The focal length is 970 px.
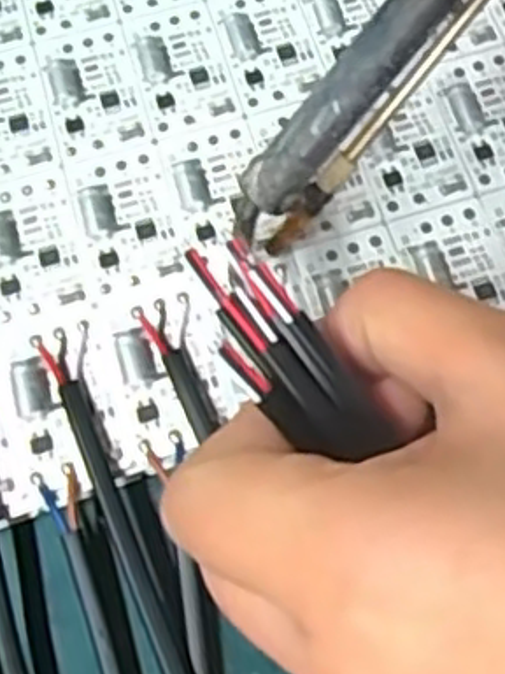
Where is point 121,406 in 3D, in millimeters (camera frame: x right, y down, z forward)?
(-31, 16, 241)

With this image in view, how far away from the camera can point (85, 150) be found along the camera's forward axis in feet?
0.848

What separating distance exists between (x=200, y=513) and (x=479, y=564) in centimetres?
5.0

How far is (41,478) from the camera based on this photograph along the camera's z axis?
9.26 inches

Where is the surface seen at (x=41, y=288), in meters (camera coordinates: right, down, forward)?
(-0.054, -0.013, 0.248)

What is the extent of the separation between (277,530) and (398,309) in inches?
2.16

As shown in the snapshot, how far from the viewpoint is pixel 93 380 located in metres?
0.243

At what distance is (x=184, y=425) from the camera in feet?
0.786

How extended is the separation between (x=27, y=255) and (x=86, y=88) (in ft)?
0.166

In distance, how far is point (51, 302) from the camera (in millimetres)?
248

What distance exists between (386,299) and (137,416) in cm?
7.0

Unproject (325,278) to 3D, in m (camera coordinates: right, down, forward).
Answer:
(0.018, -0.015, 0.249)

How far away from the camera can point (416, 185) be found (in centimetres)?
25.6

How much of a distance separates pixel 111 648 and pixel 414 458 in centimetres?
9.0

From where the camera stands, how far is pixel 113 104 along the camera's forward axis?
263 millimetres

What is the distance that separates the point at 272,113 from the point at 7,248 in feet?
0.260

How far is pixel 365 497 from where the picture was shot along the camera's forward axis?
0.554ft

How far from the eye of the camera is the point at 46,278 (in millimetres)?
249
